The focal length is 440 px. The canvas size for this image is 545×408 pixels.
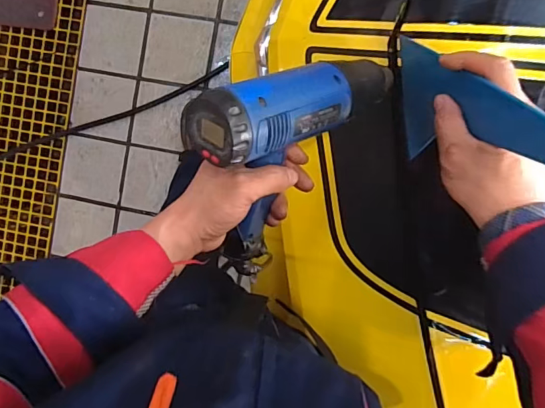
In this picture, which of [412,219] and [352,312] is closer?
[412,219]

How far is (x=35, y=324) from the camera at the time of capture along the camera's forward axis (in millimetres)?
336

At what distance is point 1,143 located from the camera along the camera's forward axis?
1.340 m

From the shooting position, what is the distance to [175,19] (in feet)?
4.222

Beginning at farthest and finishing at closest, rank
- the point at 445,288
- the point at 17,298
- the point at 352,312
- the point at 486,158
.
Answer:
the point at 352,312, the point at 445,288, the point at 486,158, the point at 17,298

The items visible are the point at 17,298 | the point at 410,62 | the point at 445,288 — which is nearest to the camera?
the point at 17,298

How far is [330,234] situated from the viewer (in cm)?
64.3

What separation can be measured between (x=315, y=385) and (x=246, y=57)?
645mm

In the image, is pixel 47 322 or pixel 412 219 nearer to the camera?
pixel 47 322

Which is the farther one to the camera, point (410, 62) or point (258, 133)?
point (410, 62)

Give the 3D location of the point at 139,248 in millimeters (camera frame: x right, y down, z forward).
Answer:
(-122, 40, 391)

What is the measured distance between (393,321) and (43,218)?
122.9 centimetres

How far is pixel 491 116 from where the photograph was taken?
399 mm

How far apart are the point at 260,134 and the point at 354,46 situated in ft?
0.950

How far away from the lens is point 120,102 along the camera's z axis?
1329mm

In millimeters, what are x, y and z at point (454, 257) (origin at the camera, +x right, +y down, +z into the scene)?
(194, 54, 558)

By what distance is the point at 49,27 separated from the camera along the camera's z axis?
1236 millimetres

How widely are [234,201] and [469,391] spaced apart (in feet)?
1.246

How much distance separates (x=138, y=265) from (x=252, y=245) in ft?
0.418

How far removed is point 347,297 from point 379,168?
0.606 ft

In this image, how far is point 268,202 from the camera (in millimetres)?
460

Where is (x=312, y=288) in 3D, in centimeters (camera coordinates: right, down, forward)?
(4.9, 11.7, 68.0)

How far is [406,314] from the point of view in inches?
24.31
